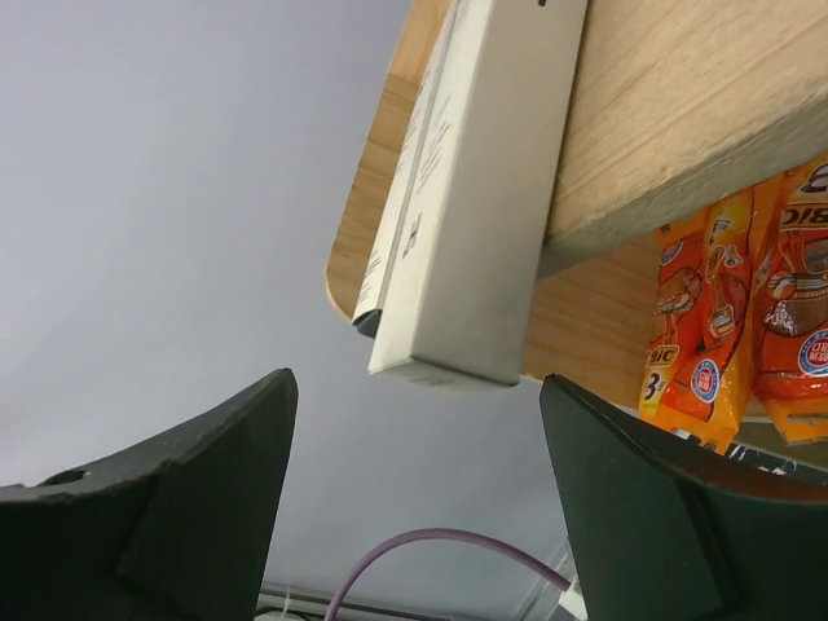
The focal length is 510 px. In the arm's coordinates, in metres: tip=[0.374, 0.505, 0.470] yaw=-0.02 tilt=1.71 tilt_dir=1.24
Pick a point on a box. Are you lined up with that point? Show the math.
Box: at (461, 285)
Where the gripper would land, going straight down: (413, 382)
Error right in the image ~ 0.033 m
Error up in the image ~ 0.005 m
Image right, in the arm's axes = (cos(yaw), sin(yaw)) = (cos(-0.02), sin(-0.02)) = (1.000, -0.020)
Image up, in the arm's axes = (-sin(yaw), cos(yaw)) = (0.020, 1.000)
Move = error right * image right + error up * image up = 0.033 * (1.000, -0.020) + 0.005 * (0.020, 1.000) = (0.033, 0.004) m
Goal = tip + move = (0.374, 0.505) + (0.033, 0.004) = (0.407, 0.509) m
Length of the move = sqrt(0.033**2 + 0.004**2) = 0.033 m
Lined up (within 0.02 m)? 0.033 >= 0.02, so no
